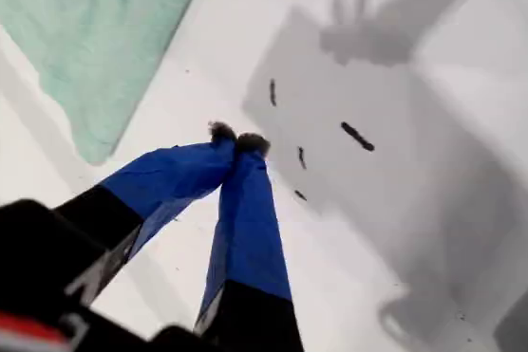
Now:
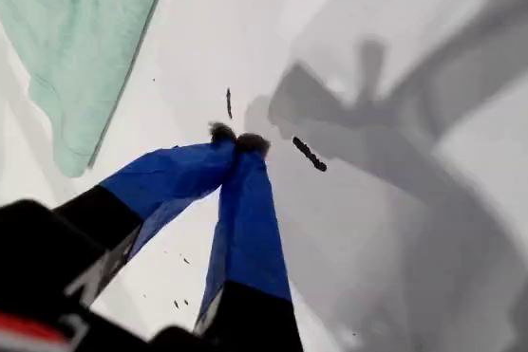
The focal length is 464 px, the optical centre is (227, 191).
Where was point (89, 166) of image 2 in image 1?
[111, 154]
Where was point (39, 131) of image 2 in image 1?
[45, 119]
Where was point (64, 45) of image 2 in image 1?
[80, 36]
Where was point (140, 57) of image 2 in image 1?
[172, 49]
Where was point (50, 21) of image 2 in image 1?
[62, 12]
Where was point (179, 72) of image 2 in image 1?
[217, 64]
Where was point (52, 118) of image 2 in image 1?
[65, 107]
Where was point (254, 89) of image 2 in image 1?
[299, 80]
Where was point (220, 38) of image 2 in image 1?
[263, 34]
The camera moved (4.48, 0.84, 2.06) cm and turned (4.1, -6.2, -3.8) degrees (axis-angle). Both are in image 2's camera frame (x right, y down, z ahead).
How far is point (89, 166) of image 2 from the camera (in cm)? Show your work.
In image 1: (111, 154)
Lens distortion: small
Corrected for the turn = (111, 154) rotated by (-4.1, 6.2, 3.8) degrees = (165, 182)
Disparity in x = 165 − 89 = 76 px
Pixels from centre = 165 − 227 = -62 px
Depth = (focal length × move right − pixels from centre × move ahead) / disparity = (464 × 4.48 − (-62) × 2.06) / 76 = (2078.72 − (-127.72)) / 76 = 2206.44 / 76 = 29.0 cm
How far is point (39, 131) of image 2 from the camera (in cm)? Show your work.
In image 1: (45, 119)
Lens distortion: small
Corrected for the turn = (45, 119) rotated by (-4.1, 6.2, 3.8) degrees = (106, 145)
Disparity in x = 106 − 39 = 67 px
Pixels from centre = 106 − 227 = -121 px
Depth = (focal length × move right − pixels from centre × move ahead) / disparity = (464 × 4.48 − (-121) × 2.06) / 67 = (2078.72 − (-249.26)) / 67 = 2327.98 / 67 = 34.7 cm
